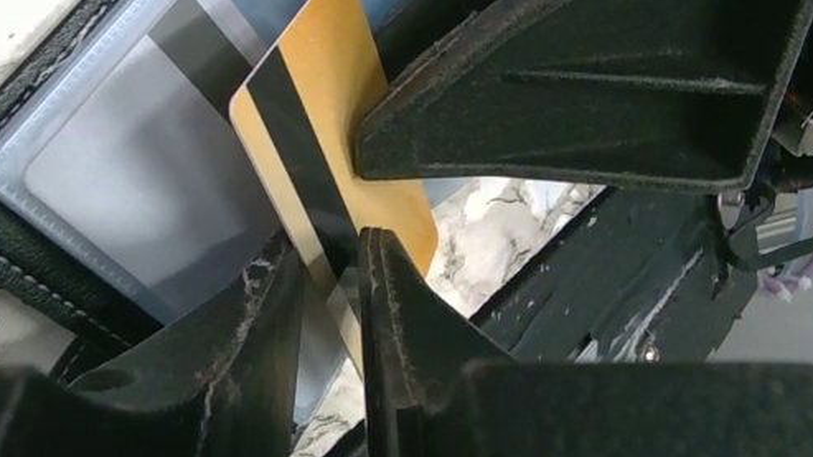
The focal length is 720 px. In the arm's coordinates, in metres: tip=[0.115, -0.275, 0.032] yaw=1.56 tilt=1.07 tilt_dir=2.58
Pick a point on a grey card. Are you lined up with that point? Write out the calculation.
Grey card: pixel (132, 147)
Spot straight below the gripper: (334, 243)
Error right in the picture ≈ -0.034 m
Error up in the picture ≈ 0.020 m
Picture right, in the arm's axes = (cos(yaw), sin(yaw)) = (cos(1.56), sin(1.56)) = (0.011, 1.000)
Picture up, in the arm's axes = (-sin(yaw), cos(yaw)) = (-1.000, 0.011)
Move = error right × picture right + error up × picture up = -0.034 × (0.011, 1.000) + 0.020 × (-1.000, 0.011) = (-0.020, -0.034) m
Target = tip + move = (0.115, -0.275) + (-0.020, -0.034) = (0.095, -0.309) m
Length of the move = √((-0.020)² + (-0.034)²) = 0.039 m
Lined up (within 0.02 m)? 0.039 ≥ 0.02, so no
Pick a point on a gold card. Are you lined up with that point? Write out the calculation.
Gold card: pixel (320, 88)
Spot straight below the gripper: (334, 243)
Error right in the picture ≈ -0.007 m
Error up in the picture ≈ 0.032 m
Picture right, in the arm's axes = (cos(yaw), sin(yaw)) = (cos(1.56), sin(1.56)) = (0.011, 1.000)
Picture up, in the arm's axes = (-sin(yaw), cos(yaw)) = (-1.000, 0.011)
Move = error right × picture right + error up × picture up = -0.007 × (0.011, 1.000) + 0.032 × (-1.000, 0.011) = (-0.032, -0.007) m
Target = tip + move = (0.115, -0.275) + (-0.032, -0.007) = (0.083, -0.282) m
Length of the move = √((-0.032)² + (-0.007)²) = 0.033 m
Lined up (within 0.02 m)? 0.033 ≥ 0.02, so no
